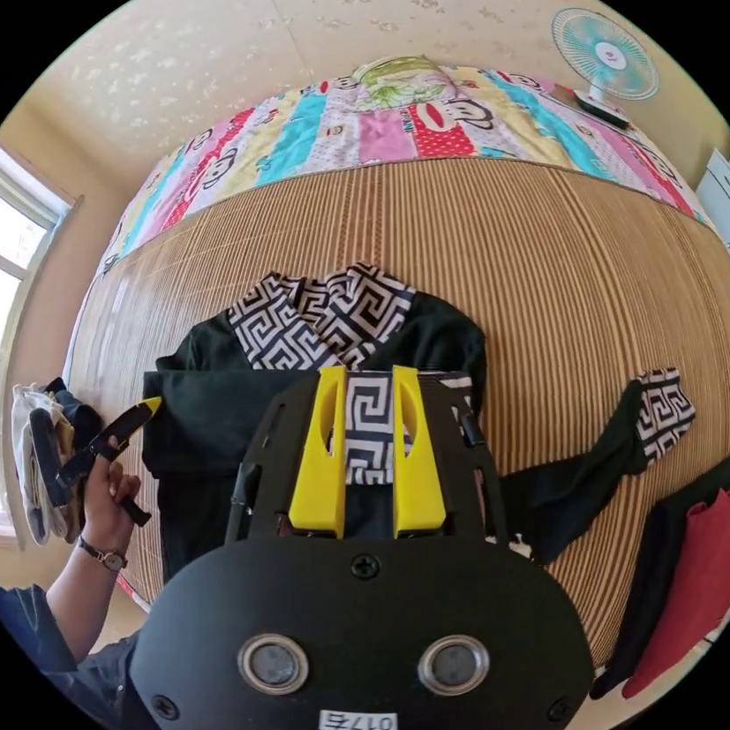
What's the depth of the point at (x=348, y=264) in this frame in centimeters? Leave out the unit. 33.8
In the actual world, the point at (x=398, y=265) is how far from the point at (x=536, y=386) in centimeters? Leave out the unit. 23.3
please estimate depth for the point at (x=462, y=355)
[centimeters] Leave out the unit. 25.8
